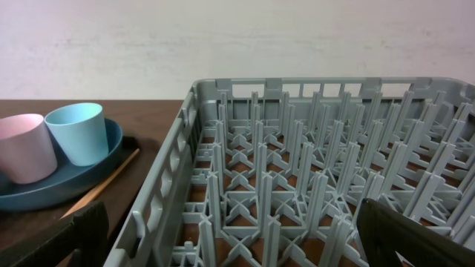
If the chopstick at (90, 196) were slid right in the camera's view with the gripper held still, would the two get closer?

yes

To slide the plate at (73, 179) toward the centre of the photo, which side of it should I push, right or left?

left

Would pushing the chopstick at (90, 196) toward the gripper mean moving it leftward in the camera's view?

no

